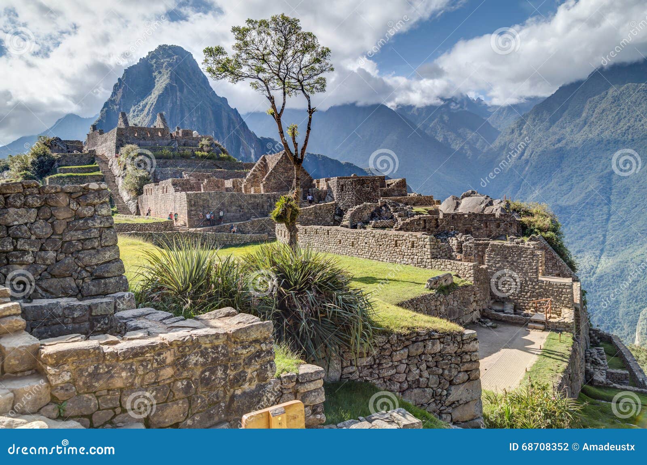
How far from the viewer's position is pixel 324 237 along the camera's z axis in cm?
1795

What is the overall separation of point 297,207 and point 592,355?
50.0 feet

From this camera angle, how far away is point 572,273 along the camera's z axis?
21062 mm

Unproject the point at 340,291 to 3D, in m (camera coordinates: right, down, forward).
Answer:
(0.31, 1.10, 7.18)

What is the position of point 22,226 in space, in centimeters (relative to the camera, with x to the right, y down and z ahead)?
(-378, -8, 490)

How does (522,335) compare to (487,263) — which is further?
(487,263)

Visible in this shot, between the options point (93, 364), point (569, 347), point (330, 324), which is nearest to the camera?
point (93, 364)

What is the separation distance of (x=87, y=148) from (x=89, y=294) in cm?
4577

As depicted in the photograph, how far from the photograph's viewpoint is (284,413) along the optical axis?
313cm

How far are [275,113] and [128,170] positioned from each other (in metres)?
22.1

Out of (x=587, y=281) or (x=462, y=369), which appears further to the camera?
(x=587, y=281)

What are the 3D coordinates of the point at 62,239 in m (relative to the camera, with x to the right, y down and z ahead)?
(-3.46, 0.10, 5.17)

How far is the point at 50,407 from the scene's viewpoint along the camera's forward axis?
321 cm

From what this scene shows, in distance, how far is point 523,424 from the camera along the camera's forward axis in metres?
7.06

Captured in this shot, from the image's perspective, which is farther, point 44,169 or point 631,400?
point 44,169

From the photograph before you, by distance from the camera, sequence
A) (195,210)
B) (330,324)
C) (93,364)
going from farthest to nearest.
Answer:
(195,210) → (330,324) → (93,364)

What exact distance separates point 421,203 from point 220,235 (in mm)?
13844

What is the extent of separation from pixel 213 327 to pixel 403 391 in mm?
4338

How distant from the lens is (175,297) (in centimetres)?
644

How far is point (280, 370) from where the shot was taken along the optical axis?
15.8ft

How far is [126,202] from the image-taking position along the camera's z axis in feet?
98.0

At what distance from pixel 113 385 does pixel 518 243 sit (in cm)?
1900

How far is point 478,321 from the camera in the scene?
1370cm
